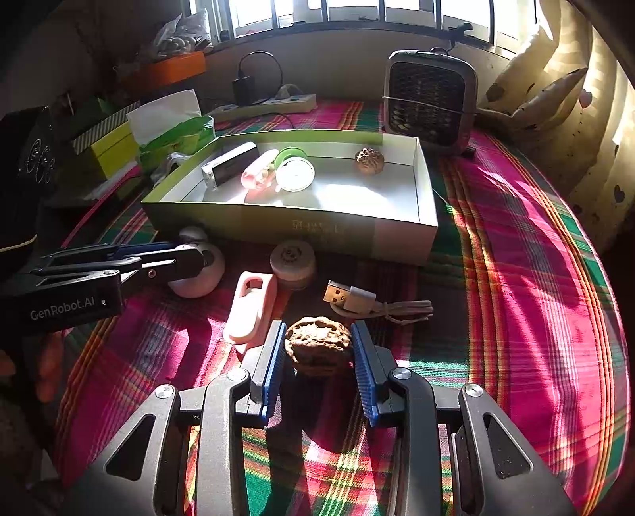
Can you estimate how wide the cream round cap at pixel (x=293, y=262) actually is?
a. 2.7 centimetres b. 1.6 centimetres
a
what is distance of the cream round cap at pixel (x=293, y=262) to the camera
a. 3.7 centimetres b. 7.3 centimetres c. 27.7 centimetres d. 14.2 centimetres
d
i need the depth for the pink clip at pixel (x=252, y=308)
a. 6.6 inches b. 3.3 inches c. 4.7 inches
c
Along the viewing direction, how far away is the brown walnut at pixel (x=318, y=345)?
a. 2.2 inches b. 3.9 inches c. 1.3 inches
b
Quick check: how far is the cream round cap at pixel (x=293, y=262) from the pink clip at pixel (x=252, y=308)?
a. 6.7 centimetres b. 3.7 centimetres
b
